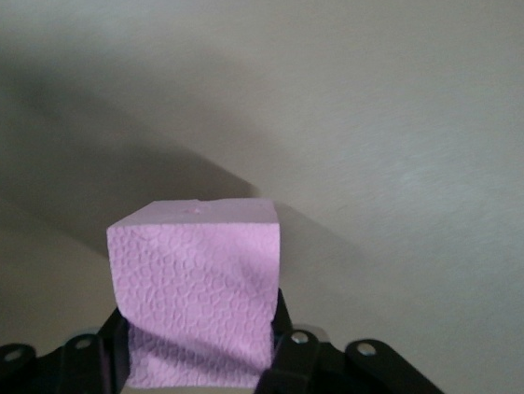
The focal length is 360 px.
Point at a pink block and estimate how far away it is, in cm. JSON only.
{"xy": [195, 263], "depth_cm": 12.5}
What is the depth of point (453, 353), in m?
0.201
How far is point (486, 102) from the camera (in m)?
0.180
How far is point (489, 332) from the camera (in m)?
0.198
